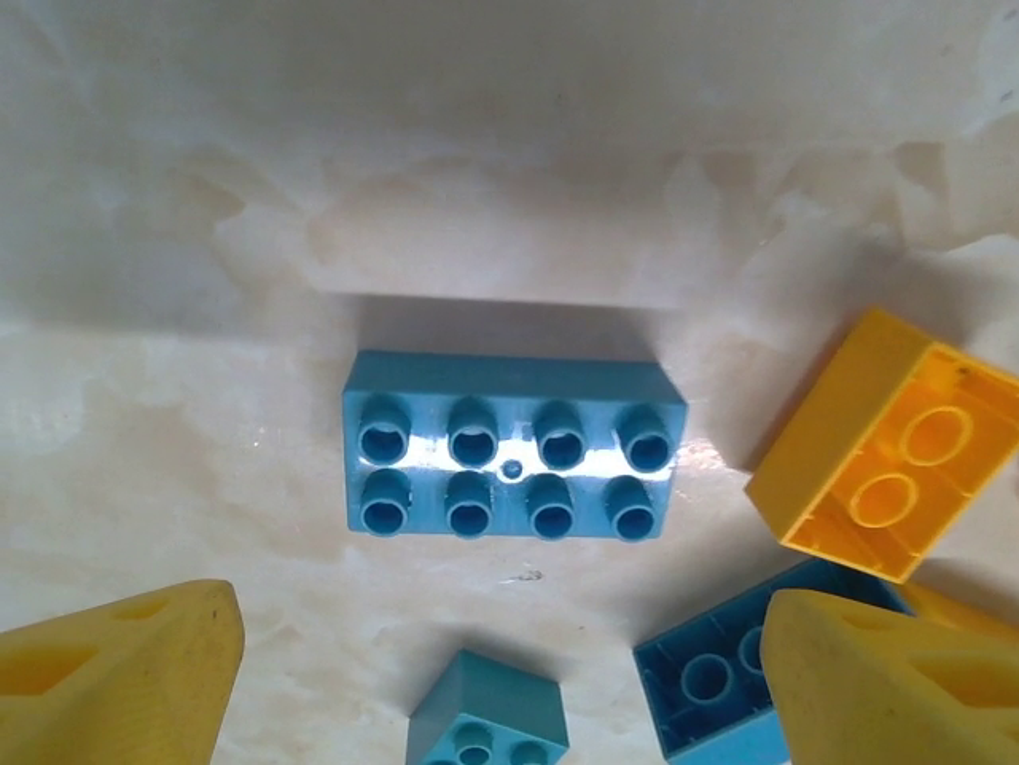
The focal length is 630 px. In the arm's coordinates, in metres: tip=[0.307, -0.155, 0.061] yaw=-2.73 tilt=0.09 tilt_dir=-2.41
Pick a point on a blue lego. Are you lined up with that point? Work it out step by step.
Blue lego: pixel (468, 447)
Spot straight below the gripper: (490, 502)
Offset right in the picture ≈ -0.004 m
Offset up in the picture ≈ 0.011 m
Picture right, in the arm's axes = (cos(yaw), sin(yaw)) = (cos(-2.73), sin(-2.73)) = (-0.916, -0.400)
Picture up, in the arm's axes = (-sin(yaw), cos(yaw)) = (0.400, -0.916)
Move = offset right × picture right + offset up × picture up = -0.004 × (-0.916, -0.400) + 0.011 × (0.400, -0.916) = (0.008, -0.008) m
New position = tip + move = (0.307, -0.155) + (0.008, -0.008) = (0.315, -0.163) m
Distance to move = √(0.008² + (-0.008)²) = 0.011 m
Lined up (within 0.02 m)? 0.011 < 0.02, so yes
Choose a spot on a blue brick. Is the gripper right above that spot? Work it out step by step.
Blue brick: pixel (494, 713)
Spot straight below the gripper: (490, 502)
Offset right in the picture ≈ 0.001 m
Offset up in the picture ≈ -0.067 m
Picture right, in the arm's axes = (cos(yaw), sin(yaw)) = (cos(-2.73), sin(-2.73)) = (-0.916, -0.400)
Picture up, in the arm's axes = (-sin(yaw), cos(yaw)) = (0.400, -0.916)
Move = offset right × picture right + offset up × picture up = 0.001 × (-0.916, -0.400) + (-0.067) × (0.400, -0.916) = (-0.028, 0.061) m
New position = tip + move = (0.307, -0.155) + (-0.028, 0.061) = (0.279, -0.094) m
Distance to move = √((-0.028)² + 0.061²) = 0.067 m
Lined up (within 0.02 m)? 0.067 ≥ 0.02, so no
